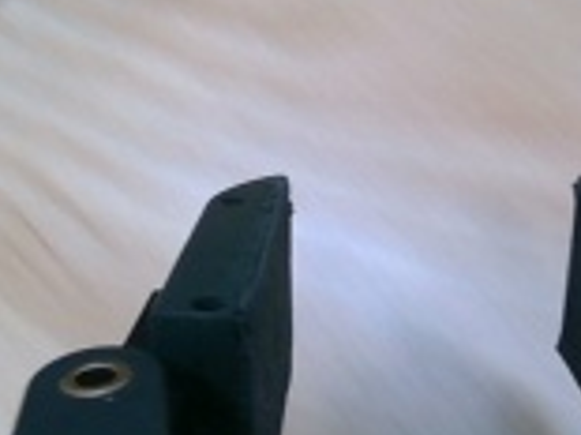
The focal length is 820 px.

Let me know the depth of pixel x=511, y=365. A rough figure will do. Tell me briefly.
Pixel x=511, y=365 appears at a camera distance of 12 centimetres.
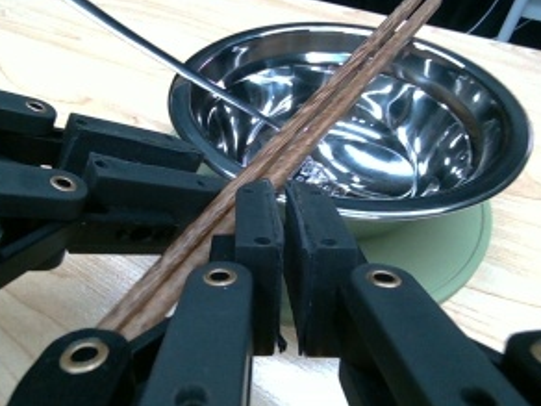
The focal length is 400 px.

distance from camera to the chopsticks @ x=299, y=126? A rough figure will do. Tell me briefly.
The depth of the chopsticks @ x=299, y=126 is 13 centimetres.
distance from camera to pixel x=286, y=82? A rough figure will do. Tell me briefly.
Pixel x=286, y=82 has a depth from the camera of 21 centimetres.
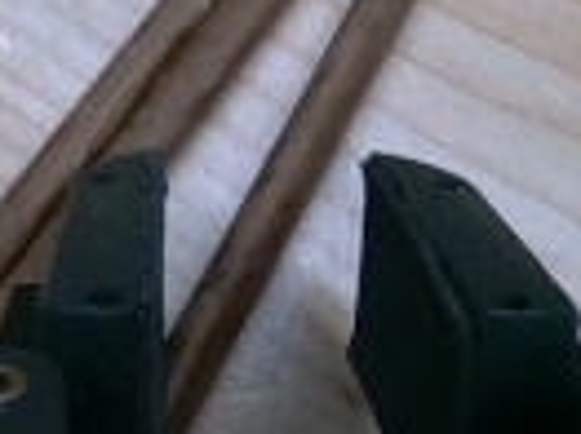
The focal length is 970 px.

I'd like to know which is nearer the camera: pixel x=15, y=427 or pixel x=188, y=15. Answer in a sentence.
Comparing how far pixel x=15, y=427 and pixel x=188, y=15 are from the camera, the nearer is pixel x=15, y=427.
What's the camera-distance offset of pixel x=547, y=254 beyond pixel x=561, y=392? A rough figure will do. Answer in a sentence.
Pixel x=547, y=254 is more remote from the camera than pixel x=561, y=392 by 5 centimetres.
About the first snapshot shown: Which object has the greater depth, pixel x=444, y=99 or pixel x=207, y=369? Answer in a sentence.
Between pixel x=444, y=99 and pixel x=207, y=369, the one lying at greater depth is pixel x=444, y=99.
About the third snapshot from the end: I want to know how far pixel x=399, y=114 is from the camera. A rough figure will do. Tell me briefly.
Pixel x=399, y=114 appears at a camera distance of 15 centimetres.
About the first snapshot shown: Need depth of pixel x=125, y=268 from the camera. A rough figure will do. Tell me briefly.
Looking through the camera, pixel x=125, y=268 is about 14 centimetres away.
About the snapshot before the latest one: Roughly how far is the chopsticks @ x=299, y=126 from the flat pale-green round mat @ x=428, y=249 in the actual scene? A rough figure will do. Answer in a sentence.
The actual distance between the chopsticks @ x=299, y=126 and the flat pale-green round mat @ x=428, y=249 is close to 8 centimetres.
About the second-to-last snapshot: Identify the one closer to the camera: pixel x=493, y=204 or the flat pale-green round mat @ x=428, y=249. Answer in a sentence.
Comparing pixel x=493, y=204 with the flat pale-green round mat @ x=428, y=249, the nearer to the camera is the flat pale-green round mat @ x=428, y=249.
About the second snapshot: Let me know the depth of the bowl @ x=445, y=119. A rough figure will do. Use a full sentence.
The camera's distance to the bowl @ x=445, y=119 comes out to 18 centimetres.
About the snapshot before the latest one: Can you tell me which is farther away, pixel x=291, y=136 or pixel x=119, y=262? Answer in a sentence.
Seen from the camera, of pixel x=291, y=136 and pixel x=119, y=262 the further one is pixel x=119, y=262.
